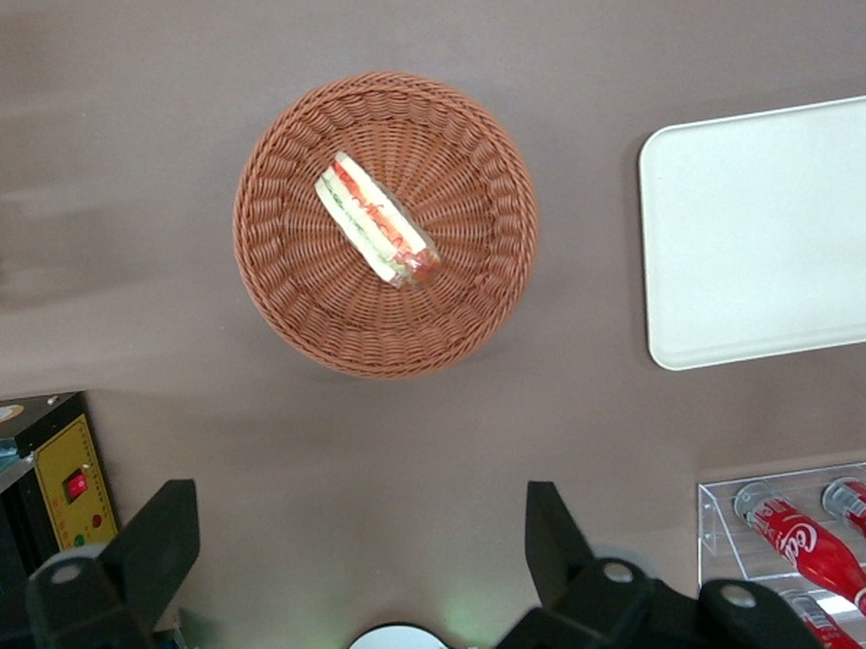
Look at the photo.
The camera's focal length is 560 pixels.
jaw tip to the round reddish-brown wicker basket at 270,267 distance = 432 millimetres
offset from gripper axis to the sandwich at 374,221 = left by 15 millimetres, up by 75 millimetres
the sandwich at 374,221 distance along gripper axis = 344 millimetres
